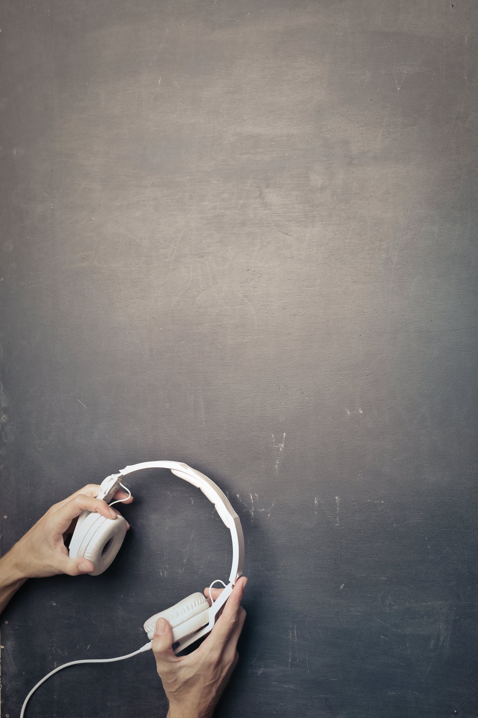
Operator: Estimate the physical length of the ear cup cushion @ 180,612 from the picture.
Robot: 7.9 centimeters.
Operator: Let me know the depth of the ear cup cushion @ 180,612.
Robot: 67.3 centimeters.
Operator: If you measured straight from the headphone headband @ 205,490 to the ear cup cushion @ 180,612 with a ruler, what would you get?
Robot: 14.2 centimeters.
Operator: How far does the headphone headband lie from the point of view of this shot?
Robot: 67.5 centimeters.
